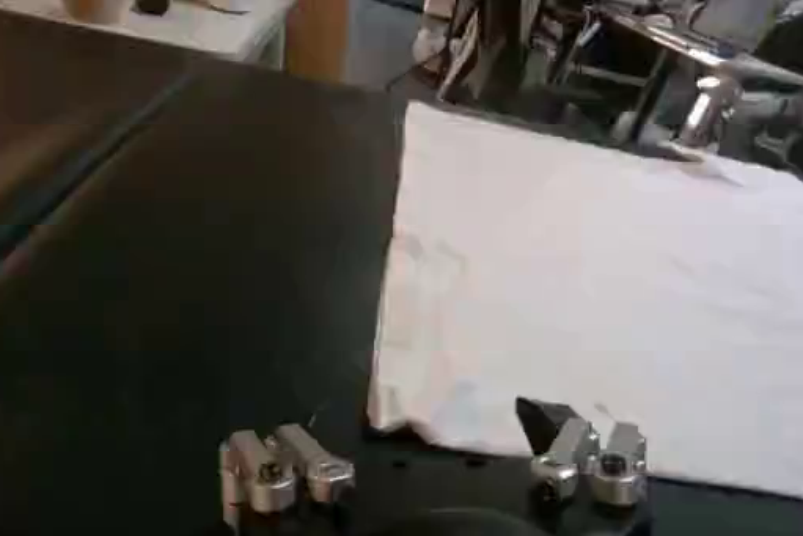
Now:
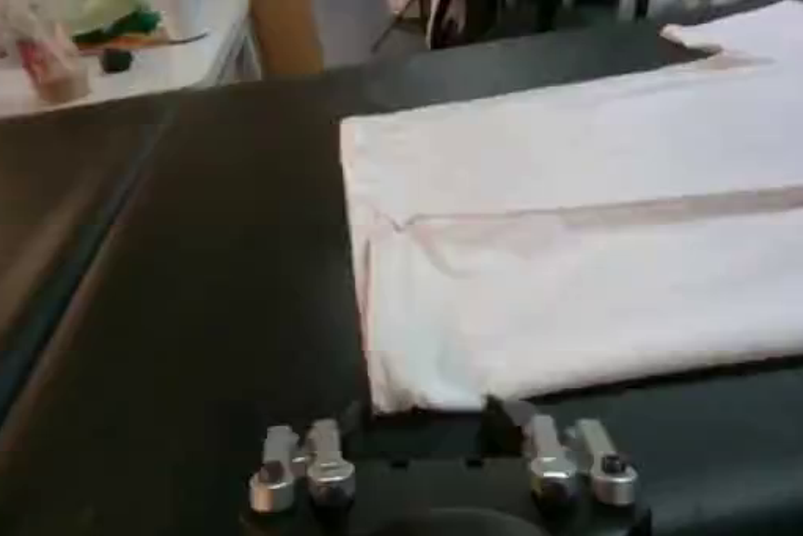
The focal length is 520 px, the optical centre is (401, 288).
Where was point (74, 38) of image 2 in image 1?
out of view
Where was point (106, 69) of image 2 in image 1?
[138, 6]
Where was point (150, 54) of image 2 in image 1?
[185, 8]
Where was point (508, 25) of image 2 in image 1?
[519, 107]
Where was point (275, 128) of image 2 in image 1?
[294, 119]
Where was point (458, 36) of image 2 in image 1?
[472, 101]
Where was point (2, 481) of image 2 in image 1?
out of view
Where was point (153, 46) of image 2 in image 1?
[190, 3]
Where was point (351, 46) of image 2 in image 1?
[371, 74]
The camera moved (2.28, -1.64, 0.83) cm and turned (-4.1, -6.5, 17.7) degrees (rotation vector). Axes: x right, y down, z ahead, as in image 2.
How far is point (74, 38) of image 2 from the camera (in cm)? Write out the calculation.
Same point in image 1: out of view, so can't triangulate
Depth ≈ 83.7 cm
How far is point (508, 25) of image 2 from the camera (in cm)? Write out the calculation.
Same point in image 1: (519, 107)
Lens distortion: small
Without the rotation = (519, 107) rotated by (4.1, 6.5, -17.7) degrees = (516, 20)
Parallax in x = 516 - 508 = 8 px, too small to triangulate
Depth ≈ 152.4 cm
